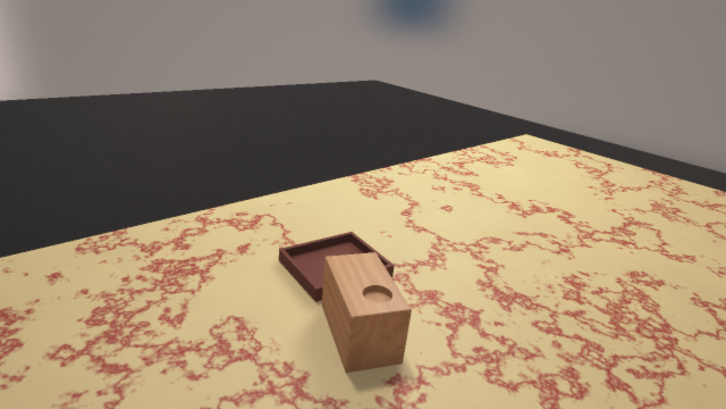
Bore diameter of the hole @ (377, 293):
2.0 centimeters
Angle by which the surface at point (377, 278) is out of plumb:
90 degrees
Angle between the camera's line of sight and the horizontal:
24 degrees
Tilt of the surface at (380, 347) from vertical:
0 degrees
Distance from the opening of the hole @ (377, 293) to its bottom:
0.5 centimeters
